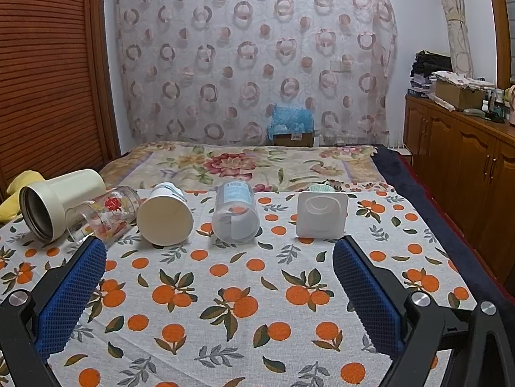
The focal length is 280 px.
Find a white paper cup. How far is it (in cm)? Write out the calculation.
Location: (164, 216)
Opposite edges: (145, 200), (189, 234)
Span in the image = √((189 - 145)² + (234 - 200)²) = 56 px
Physical span ≈ 7.0 cm
Depth = focal length · physical span / span in the image = 280 · 7.0 / 56 = 35.0 cm
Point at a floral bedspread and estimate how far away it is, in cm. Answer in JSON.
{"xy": [187, 165], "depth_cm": 137.2}
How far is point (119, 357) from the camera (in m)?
0.19
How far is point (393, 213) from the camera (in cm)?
35.8
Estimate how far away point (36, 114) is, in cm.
95.4
